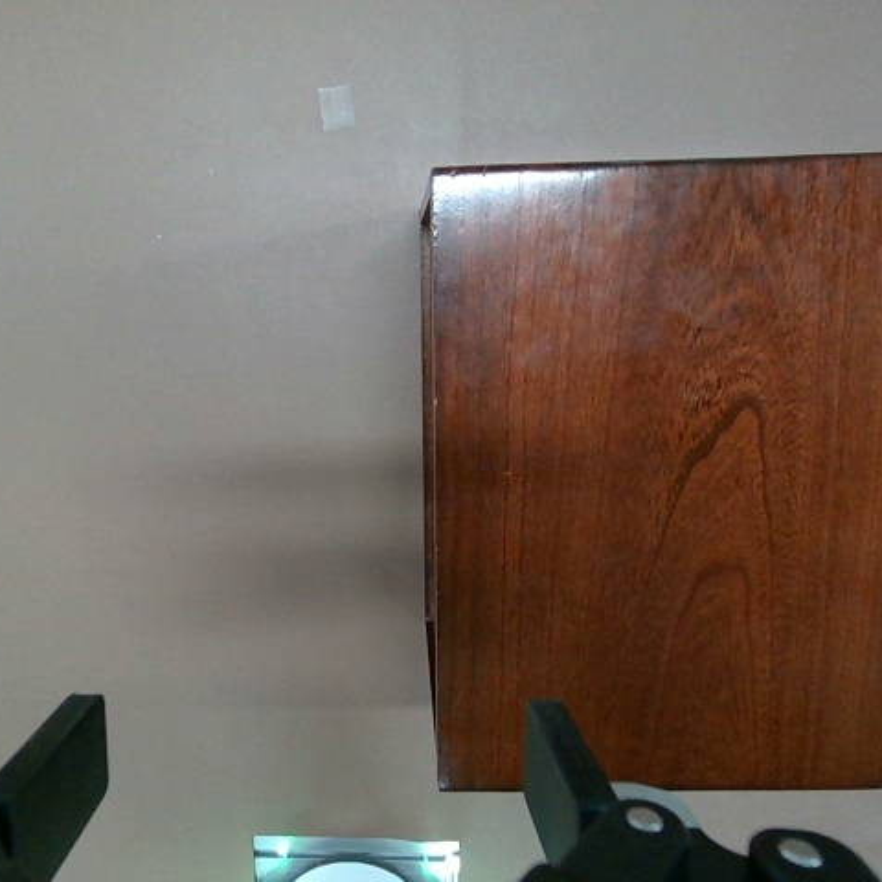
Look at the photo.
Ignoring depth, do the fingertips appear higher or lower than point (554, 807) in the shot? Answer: Higher.
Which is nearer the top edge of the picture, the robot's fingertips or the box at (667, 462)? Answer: The box at (667, 462).
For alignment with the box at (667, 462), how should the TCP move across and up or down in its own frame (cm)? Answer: 16.8 centimeters to the right / 3.8 centimeters up.
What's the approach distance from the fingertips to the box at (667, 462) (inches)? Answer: About 8.0 inches.
